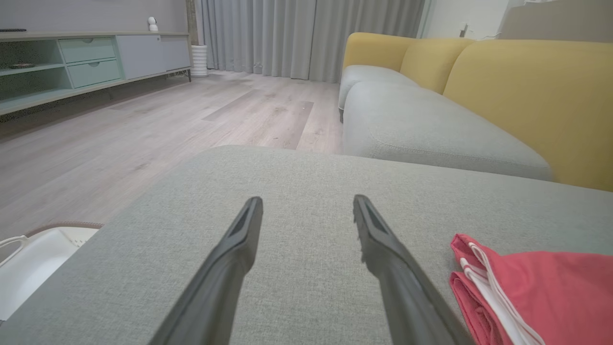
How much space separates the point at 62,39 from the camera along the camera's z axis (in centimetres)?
133.0

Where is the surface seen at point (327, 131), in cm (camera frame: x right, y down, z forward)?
(15.2, -37.4, 170.6)

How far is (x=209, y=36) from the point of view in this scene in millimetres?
3494

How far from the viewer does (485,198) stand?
0.353 metres

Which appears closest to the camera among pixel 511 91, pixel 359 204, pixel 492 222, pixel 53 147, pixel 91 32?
pixel 359 204

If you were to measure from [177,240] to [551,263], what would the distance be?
1.277 feet

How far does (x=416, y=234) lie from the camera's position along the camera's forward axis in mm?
274

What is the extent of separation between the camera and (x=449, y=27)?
2.210 m

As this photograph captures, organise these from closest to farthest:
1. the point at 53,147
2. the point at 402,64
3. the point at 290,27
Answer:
the point at 53,147 < the point at 402,64 < the point at 290,27

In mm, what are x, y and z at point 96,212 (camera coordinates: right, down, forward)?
(-739, 106, 793)

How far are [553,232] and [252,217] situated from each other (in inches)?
15.95

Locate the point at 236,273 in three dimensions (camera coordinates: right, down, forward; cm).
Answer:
(-2.2, 2.9, 7.3)

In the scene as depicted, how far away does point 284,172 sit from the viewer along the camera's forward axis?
388mm

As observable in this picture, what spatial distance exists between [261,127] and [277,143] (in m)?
0.288

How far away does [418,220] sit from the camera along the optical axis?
295mm

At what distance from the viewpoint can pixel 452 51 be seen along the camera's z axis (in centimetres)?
148.1

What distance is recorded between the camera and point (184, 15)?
2922 millimetres

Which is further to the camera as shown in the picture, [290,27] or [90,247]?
[290,27]

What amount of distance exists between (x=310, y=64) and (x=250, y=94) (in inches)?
61.32

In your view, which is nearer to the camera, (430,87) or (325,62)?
(430,87)

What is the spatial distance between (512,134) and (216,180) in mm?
1074

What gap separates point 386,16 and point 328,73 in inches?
42.29

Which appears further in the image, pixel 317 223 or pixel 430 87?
pixel 430 87
